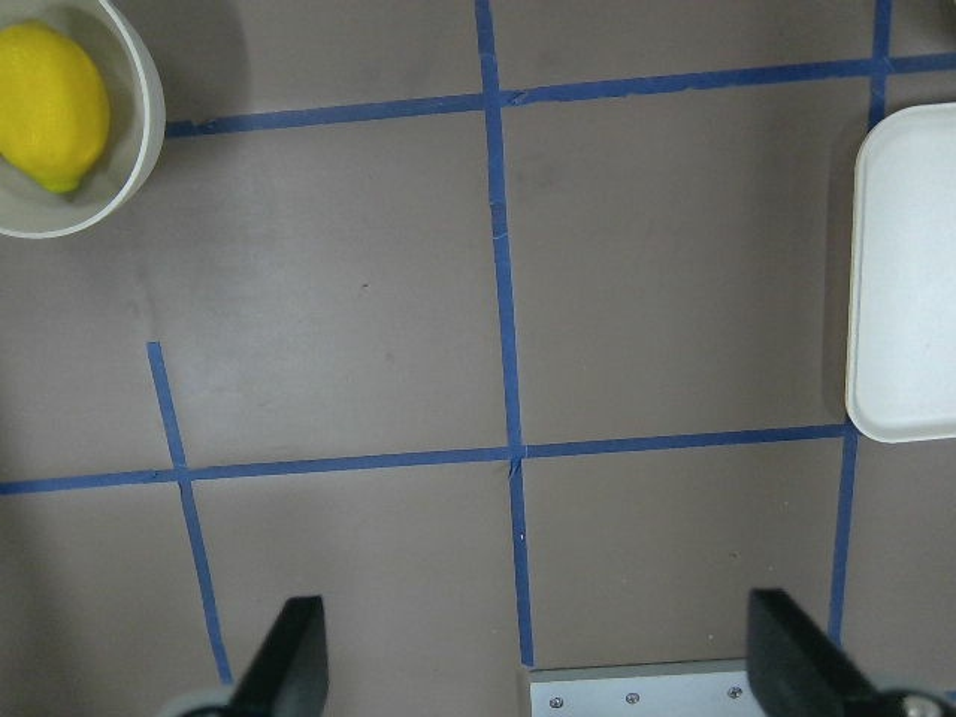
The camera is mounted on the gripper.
### How do I get my jaws over to the lemon seen at column 48, row 105? Need all three directions. Answer in mm.
253 left, 172 up and 243 forward

